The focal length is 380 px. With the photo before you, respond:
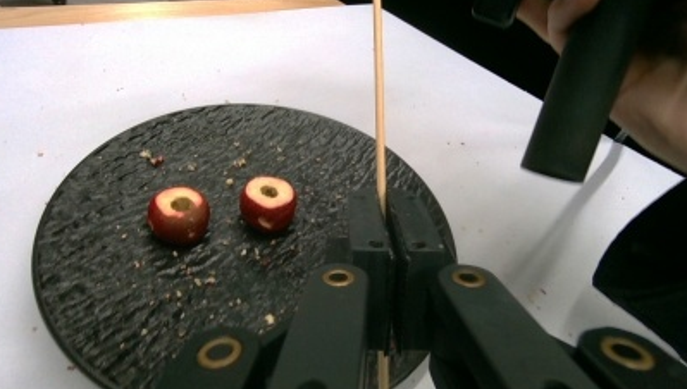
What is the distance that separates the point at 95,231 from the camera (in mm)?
176

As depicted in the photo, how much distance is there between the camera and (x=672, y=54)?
146 mm

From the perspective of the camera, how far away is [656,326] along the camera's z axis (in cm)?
15.8

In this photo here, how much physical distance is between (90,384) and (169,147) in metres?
0.135

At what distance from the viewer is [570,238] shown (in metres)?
0.280

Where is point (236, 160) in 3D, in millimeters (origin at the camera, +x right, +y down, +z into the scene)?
(-69, -22, 242)

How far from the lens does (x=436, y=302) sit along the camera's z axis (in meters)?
0.070

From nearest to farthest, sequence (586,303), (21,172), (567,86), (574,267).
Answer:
(567,86) < (21,172) < (586,303) < (574,267)

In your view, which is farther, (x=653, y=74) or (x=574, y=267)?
(x=574, y=267)

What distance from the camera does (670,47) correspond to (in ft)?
0.479

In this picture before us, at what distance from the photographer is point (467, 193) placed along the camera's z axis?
0.954 feet

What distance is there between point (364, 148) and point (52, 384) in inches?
8.20

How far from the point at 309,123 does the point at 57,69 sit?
0.201 meters

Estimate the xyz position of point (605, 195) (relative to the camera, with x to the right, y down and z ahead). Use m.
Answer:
(0.235, 0.001, 0.334)

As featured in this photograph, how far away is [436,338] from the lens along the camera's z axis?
0.243 ft

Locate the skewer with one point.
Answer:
(379, 95)

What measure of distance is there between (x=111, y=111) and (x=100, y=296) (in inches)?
6.52

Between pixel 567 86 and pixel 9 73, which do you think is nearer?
pixel 567 86

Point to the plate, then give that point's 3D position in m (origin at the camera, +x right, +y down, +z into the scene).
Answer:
(90, 276), at (-0.109, 0.035, 0.159)
